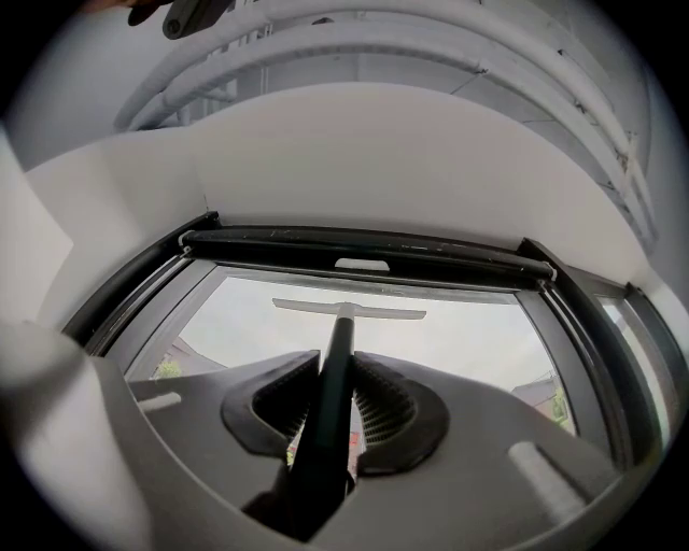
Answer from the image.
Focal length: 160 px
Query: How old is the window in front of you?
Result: Can't tell from the photo
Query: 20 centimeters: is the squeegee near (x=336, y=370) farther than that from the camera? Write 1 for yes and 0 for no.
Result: 0
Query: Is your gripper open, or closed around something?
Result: Closed around a dark handle
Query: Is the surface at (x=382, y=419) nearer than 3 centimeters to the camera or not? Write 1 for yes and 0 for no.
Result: 0
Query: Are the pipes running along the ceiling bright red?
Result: No, the pipes along the ceiling are white.
